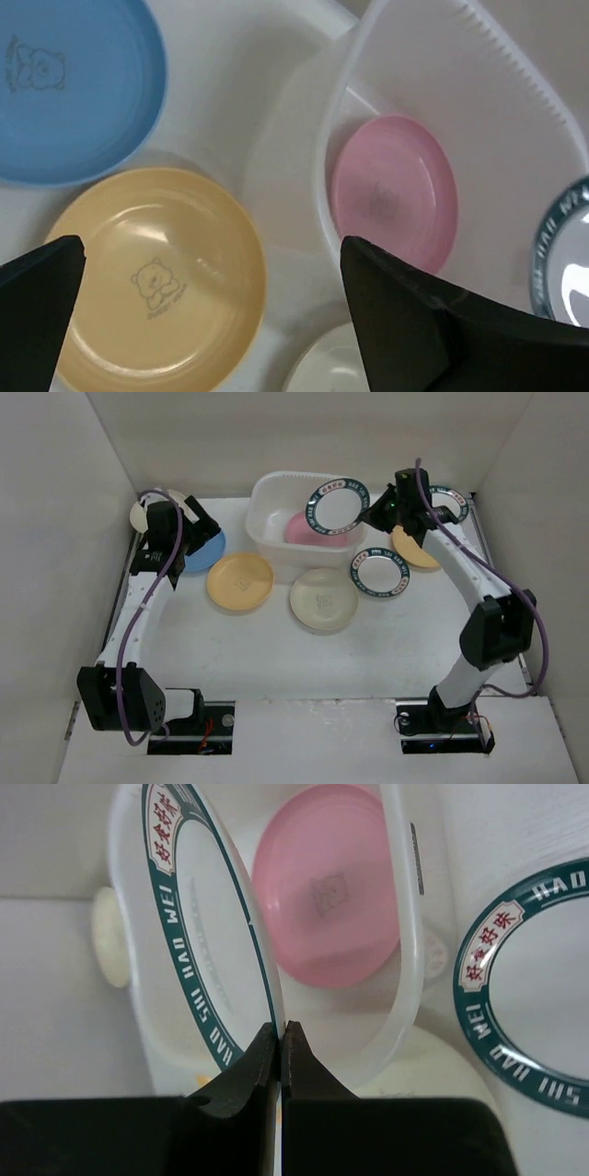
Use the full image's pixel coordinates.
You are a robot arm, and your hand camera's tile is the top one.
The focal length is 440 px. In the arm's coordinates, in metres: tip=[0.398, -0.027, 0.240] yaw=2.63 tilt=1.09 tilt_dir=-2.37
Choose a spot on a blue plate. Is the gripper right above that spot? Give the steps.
Blue plate: at (24, 51)
Where the gripper would land: (92, 250)
Offset right in the image ≈ -0.058 m
Offset up in the image ≈ 0.153 m
Image right, in the arm's axes = (cos(yaw), sin(yaw)) = (cos(2.63), sin(2.63)) = (-0.872, 0.490)
Image up, in the arm's axes = (-sin(yaw), cos(yaw)) = (-0.490, -0.872)
Move = offset right × image right + offset up × image up = -0.058 × (-0.872, 0.490) + 0.153 × (-0.490, -0.872) = (-0.024, -0.162) m
New position = tip + move = (0.398, -0.027) + (-0.024, -0.162) = (0.374, -0.189) m
Length of the move = √((-0.024)² + (-0.162)²) = 0.164 m
Lined up (within 0.02 m)? 0.164 ≥ 0.02, so no
